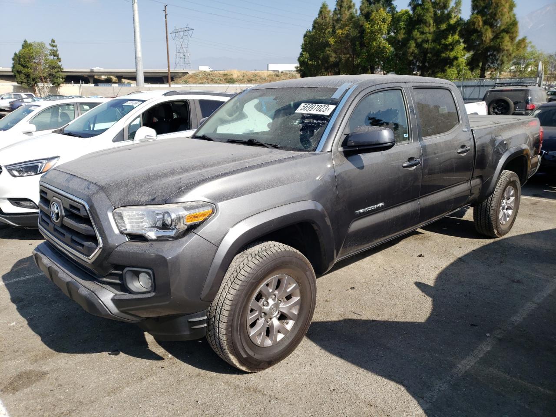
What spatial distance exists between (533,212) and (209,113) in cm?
510

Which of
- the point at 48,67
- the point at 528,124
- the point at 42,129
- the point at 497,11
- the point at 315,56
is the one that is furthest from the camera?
the point at 48,67

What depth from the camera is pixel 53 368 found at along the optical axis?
3.06 metres

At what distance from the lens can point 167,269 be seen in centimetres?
248

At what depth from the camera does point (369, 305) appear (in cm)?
393

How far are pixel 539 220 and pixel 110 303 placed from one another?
19.7 ft

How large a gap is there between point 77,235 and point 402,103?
114 inches

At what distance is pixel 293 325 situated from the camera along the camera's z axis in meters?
3.12

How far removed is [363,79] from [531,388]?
2.56 m

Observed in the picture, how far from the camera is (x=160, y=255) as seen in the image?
2480 mm

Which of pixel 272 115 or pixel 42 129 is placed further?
pixel 42 129

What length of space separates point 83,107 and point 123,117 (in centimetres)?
355

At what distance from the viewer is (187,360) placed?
3.16 metres

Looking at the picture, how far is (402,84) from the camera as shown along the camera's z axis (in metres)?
4.12

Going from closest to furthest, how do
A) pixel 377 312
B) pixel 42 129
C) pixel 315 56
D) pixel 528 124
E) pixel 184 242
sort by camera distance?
pixel 184 242, pixel 377 312, pixel 528 124, pixel 42 129, pixel 315 56

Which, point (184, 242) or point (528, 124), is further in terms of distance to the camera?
point (528, 124)

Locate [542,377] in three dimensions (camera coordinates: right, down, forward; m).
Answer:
(1.71, 1.09, 2.96)

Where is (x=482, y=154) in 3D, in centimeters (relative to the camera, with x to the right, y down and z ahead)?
(219, -57, 488)

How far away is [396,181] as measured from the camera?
3.80 meters

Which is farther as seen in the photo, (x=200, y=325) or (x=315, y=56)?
(x=315, y=56)

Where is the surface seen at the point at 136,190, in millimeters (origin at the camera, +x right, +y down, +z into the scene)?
(-840, -104, 2701)

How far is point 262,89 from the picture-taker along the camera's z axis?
172 inches

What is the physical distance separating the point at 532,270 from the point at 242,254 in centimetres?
343
